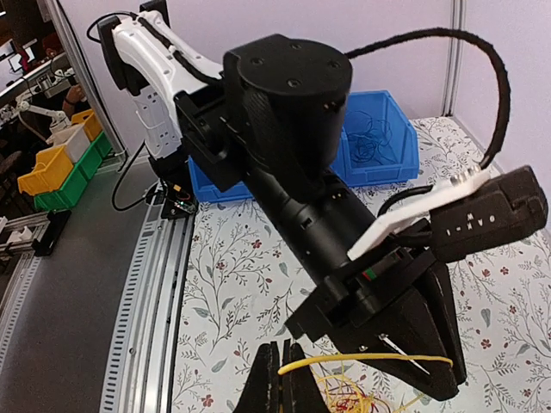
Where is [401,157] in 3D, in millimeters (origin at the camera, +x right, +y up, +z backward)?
(272, 104, -595)

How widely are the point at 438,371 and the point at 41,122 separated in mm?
1724

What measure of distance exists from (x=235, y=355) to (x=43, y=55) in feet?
3.352

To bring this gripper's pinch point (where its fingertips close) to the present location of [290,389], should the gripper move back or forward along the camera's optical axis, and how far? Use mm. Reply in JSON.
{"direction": "back", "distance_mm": 26}

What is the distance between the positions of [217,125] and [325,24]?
1.938 feet

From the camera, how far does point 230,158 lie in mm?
202

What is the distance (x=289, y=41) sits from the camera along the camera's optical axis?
14.0 cm

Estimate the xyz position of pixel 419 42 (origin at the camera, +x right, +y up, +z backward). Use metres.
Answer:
(0.385, 0.437, -0.644)

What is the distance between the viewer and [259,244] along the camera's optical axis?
533mm

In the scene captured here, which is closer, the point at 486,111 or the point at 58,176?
the point at 486,111

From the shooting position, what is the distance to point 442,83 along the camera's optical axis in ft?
2.387

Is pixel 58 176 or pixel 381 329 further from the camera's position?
pixel 58 176

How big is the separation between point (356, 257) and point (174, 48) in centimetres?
24.6

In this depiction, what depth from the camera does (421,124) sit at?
722 millimetres

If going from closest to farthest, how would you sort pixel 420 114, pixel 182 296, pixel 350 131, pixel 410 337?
pixel 410 337, pixel 182 296, pixel 350 131, pixel 420 114

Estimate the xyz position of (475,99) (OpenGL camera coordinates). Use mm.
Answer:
(530, 281, -624)

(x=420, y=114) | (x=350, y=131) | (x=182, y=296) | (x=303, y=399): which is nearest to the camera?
(x=303, y=399)

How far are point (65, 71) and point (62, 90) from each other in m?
0.064

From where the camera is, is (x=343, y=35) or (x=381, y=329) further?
(x=343, y=35)

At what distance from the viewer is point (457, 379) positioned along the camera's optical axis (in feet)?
0.413

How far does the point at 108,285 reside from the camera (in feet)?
1.691

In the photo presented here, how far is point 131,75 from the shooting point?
341mm

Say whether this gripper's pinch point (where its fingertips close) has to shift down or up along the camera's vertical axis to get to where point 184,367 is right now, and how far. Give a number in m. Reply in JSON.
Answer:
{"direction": "down", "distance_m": 0.196}

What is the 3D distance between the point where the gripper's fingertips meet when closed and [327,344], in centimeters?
33.3

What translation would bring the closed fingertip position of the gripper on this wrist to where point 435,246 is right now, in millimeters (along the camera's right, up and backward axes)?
(66, 35, -18)

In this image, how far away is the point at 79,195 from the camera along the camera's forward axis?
2.472ft

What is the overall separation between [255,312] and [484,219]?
1.316ft
